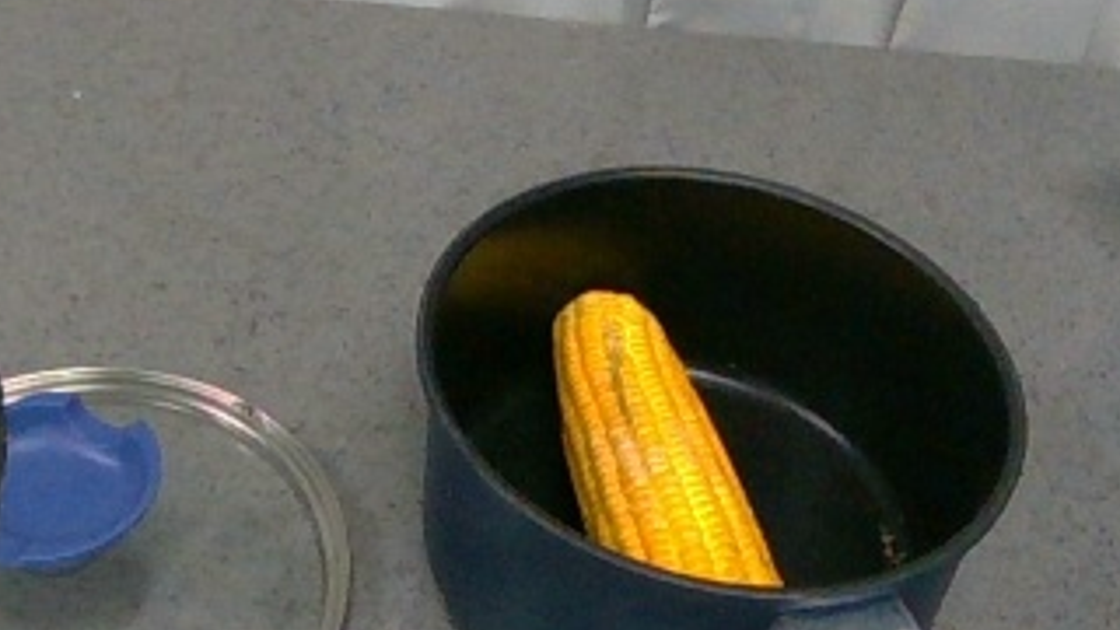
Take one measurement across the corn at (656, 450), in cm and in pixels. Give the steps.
Physical size ≈ 4.2 cm
Edges: (576, 485), (711, 427)
Apparent size = √((711 − 576)² + (485 − 427)²) = 147 px
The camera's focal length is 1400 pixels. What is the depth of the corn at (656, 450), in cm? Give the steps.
Distance from the camera = focal length × physical size ÷ apparent size = 1400 × 4.2 ÷ 147 = 40.0 cm
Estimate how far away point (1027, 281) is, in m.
0.571
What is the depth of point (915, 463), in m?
0.432
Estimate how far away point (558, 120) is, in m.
0.646
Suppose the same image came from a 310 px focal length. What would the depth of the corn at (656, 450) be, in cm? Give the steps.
Distance from the camera = focal length × physical size ÷ apparent size = 310 × 4.2 ÷ 147 = 8.9 cm
